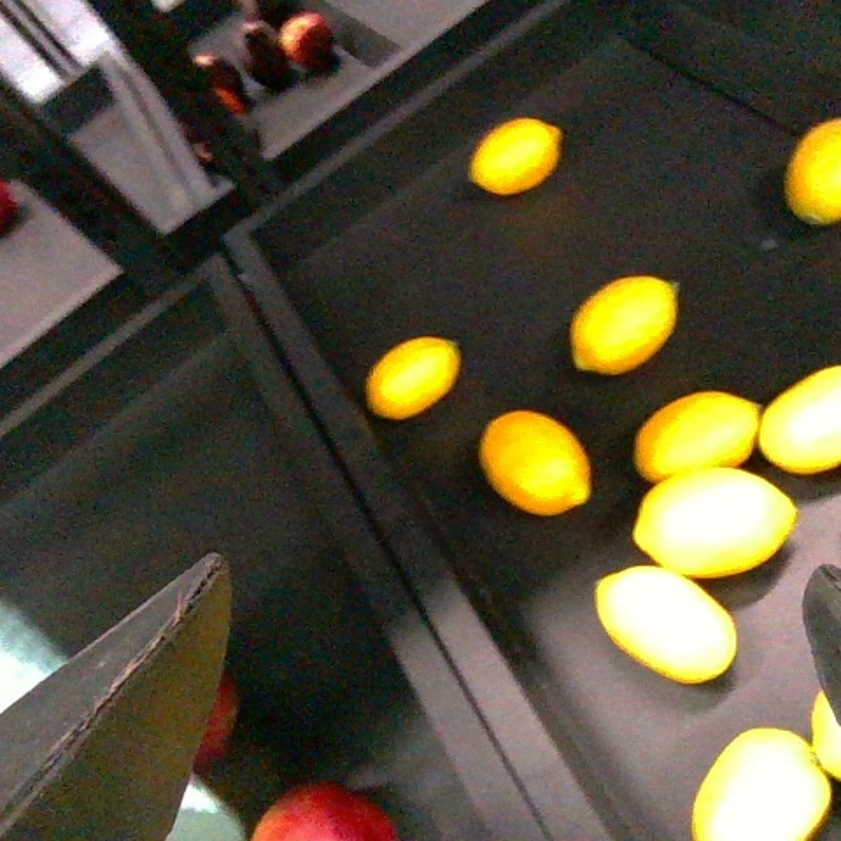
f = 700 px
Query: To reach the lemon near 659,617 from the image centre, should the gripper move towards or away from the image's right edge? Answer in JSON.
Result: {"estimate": "towards"}
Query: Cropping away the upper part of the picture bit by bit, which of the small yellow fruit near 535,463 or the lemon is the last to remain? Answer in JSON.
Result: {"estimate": "the lemon"}
